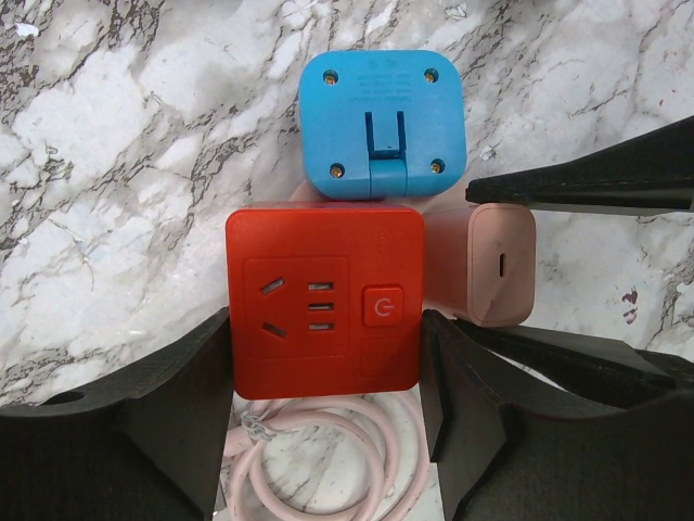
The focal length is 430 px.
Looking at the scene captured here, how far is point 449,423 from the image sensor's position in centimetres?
10.8

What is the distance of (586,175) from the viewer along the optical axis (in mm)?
115

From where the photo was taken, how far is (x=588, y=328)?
0.243 metres

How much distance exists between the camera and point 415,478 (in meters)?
0.243

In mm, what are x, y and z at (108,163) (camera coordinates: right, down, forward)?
(-111, -47, 193)

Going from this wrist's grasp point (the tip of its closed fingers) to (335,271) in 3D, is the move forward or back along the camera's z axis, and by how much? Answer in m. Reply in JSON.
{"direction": "back", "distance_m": 0.023}

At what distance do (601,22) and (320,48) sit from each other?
0.474 ft

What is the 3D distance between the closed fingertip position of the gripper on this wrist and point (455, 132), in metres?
0.087

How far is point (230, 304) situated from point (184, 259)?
0.306 ft

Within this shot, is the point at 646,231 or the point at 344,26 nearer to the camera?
the point at 344,26

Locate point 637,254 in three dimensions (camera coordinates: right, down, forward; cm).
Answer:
(16.3, -0.6, 23.9)

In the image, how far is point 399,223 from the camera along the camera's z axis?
0.126m

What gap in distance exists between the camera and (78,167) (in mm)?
192

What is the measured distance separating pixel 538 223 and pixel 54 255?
242 millimetres

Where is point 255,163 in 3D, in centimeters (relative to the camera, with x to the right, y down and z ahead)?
(-4.5, -4.9, 20.2)

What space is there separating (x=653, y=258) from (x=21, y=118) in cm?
33.0

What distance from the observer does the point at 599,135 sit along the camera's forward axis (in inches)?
8.81

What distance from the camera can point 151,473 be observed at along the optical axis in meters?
0.078

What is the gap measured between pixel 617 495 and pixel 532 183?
0.100 meters

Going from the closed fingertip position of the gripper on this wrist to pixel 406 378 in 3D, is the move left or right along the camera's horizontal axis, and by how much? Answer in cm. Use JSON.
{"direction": "right", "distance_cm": 2.4}

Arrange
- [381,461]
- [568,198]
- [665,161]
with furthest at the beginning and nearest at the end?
[381,461] > [568,198] > [665,161]

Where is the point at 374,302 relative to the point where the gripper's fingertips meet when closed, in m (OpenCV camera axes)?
(0.014, -0.008, -0.021)

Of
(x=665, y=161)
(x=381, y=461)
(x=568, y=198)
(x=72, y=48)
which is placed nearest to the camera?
(x=665, y=161)

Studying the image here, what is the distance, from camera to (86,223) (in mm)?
196

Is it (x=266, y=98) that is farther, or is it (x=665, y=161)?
(x=266, y=98)

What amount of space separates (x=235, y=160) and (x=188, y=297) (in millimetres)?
71

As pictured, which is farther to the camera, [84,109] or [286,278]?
[84,109]
